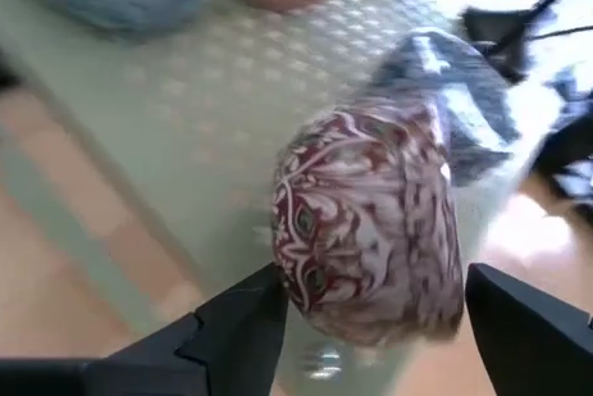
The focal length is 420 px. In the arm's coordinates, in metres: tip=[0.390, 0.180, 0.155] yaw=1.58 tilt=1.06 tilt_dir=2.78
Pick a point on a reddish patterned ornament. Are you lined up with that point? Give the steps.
Reddish patterned ornament: at (364, 223)
Going straight down, the gripper lands at: (376, 280)
Gap right in the picture ≈ -0.020 m
Gap up in the picture ≈ -0.001 m
Picture right, in the arm's axes = (cos(yaw), sin(yaw)) = (cos(1.58), sin(1.58)) = (-0.009, 1.000)
Picture up, in the arm's axes = (-sin(yaw), cos(yaw)) = (-1.000, -0.009)
Move = gap right · picture right + gap up · picture up = -0.020 · (-0.009, 1.000) + (-0.001) · (-1.000, -0.009) = (0.001, -0.020) m
Goal = tip + move = (0.390, 0.180) + (0.001, -0.020) = (0.391, 0.160) m
Distance to move = √(0.001² + (-0.020)²) = 0.02002 m
Lined up (within 0.02 m)? 0.02002 ≥ 0.02, so no
